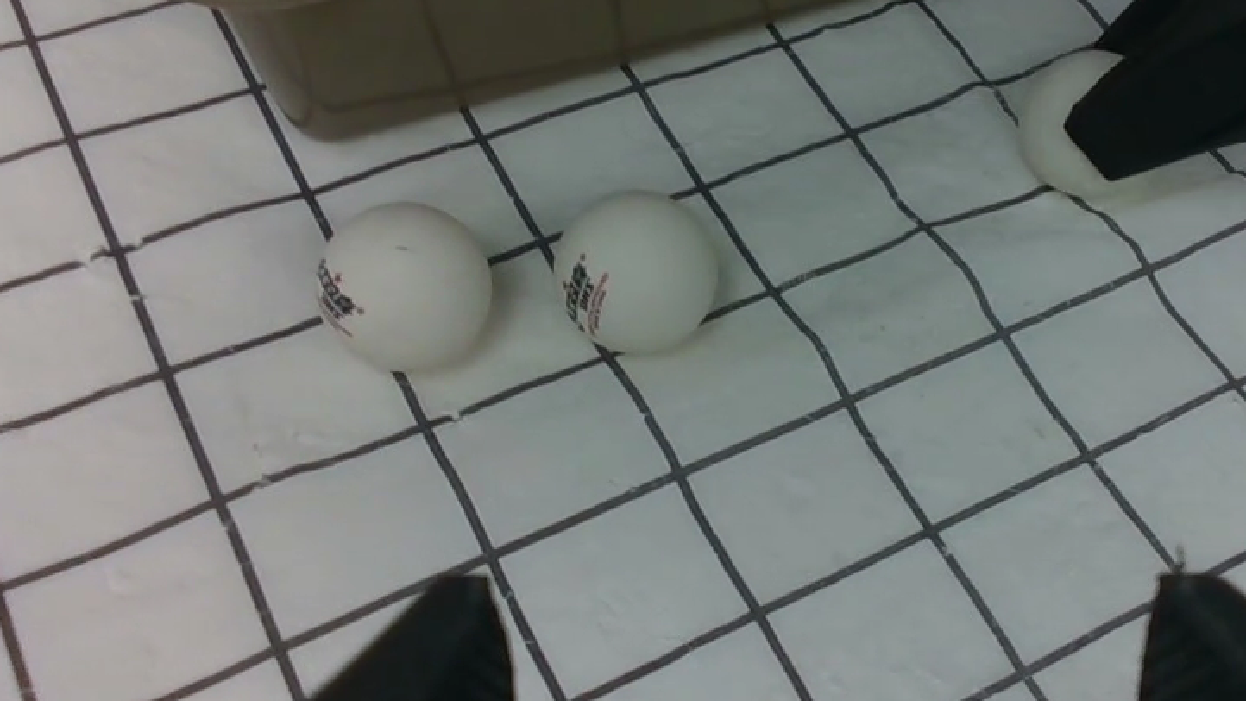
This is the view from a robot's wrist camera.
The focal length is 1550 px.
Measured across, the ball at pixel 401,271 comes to 0.039m.
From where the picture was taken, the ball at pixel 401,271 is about 0.357m away.
